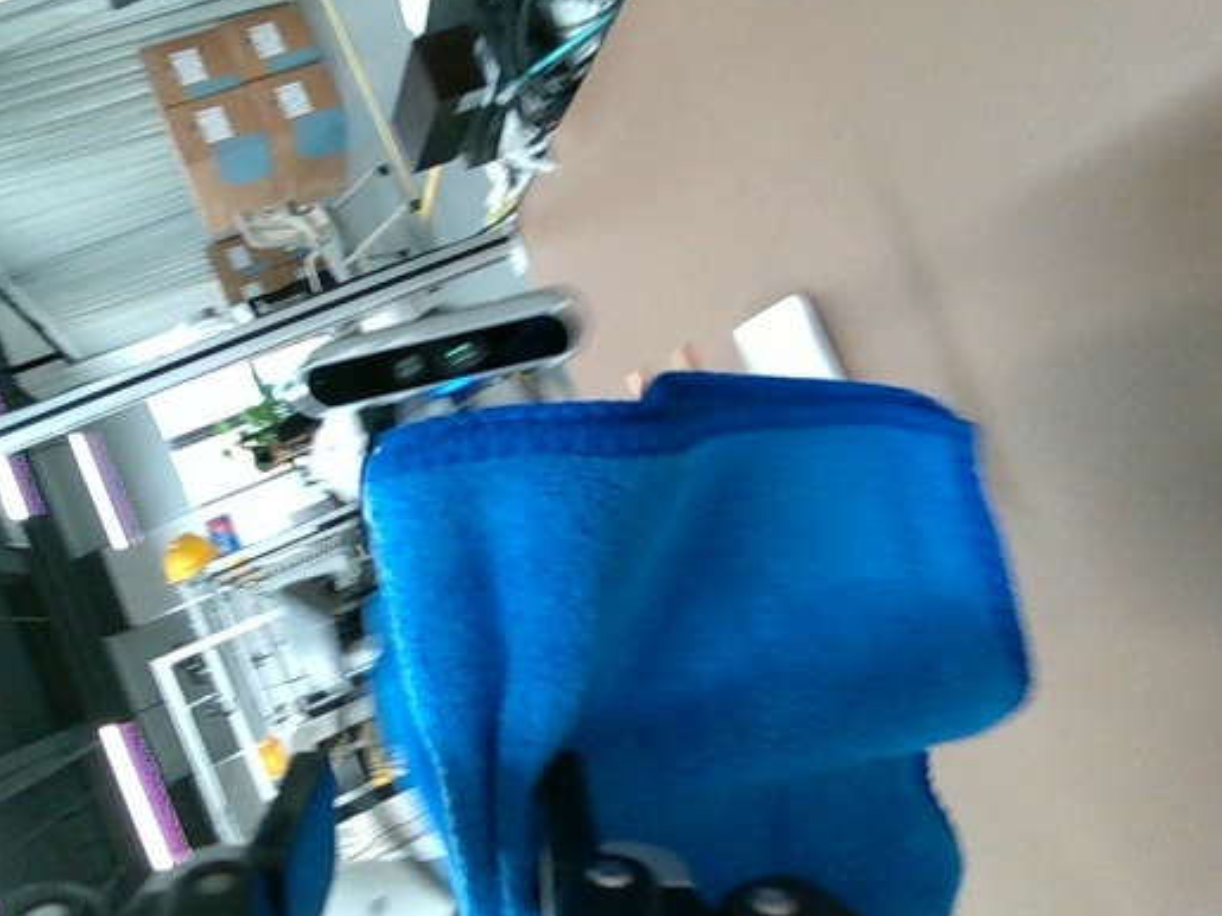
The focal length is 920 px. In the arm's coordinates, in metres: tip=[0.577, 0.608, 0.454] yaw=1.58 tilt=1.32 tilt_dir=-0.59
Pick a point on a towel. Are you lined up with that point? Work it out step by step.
Towel: at (724, 608)
Going straight down, the gripper lands at: (431, 800)
Error right in the picture ≈ -0.005 m (measured in the arm's xy plane; from this camera angle, the point appears right of the landing spot)
Error up in the picture ≈ 0.015 m
Picture right, in the arm's axes = (cos(yaw), sin(yaw)) = (cos(1.58), sin(1.58)) = (-0.009, 1.000)
Picture up, in the arm's axes = (-sin(yaw), cos(yaw)) = (-1.000, -0.009)
Move = error right × picture right + error up × picture up = -0.005 × (-0.009, 1.000) + 0.015 × (-1.000, -0.009) = (-0.015, -0.005) m
Goal = tip + move = (0.577, 0.608) + (-0.015, -0.005) = (0.562, 0.603) m
Length of the move = √((-0.015)² + (-0.005)²) = 0.016 m
Lined up (within 0.02 m)? 0.016 < 0.02, so yes
